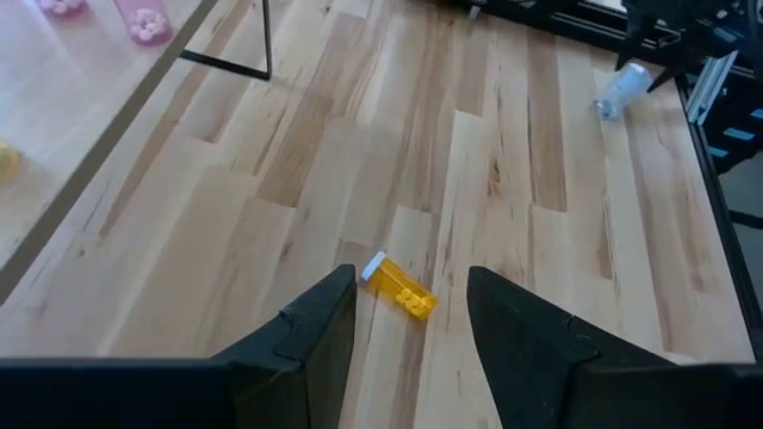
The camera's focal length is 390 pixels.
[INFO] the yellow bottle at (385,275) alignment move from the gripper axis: left by 1 centimeter; down by 10 centimeters
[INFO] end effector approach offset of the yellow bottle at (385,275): 18 centimeters
